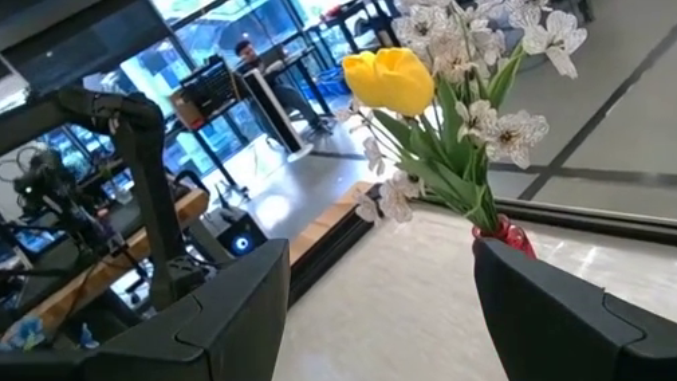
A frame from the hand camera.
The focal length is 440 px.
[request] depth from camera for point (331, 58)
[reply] 16.4ft
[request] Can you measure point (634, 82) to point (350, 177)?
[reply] 6.3ft
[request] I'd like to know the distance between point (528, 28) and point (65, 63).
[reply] 17.6ft
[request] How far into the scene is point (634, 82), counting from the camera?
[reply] 7.8ft
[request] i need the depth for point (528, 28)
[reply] 0.8ft
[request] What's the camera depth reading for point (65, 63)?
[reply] 14.9ft
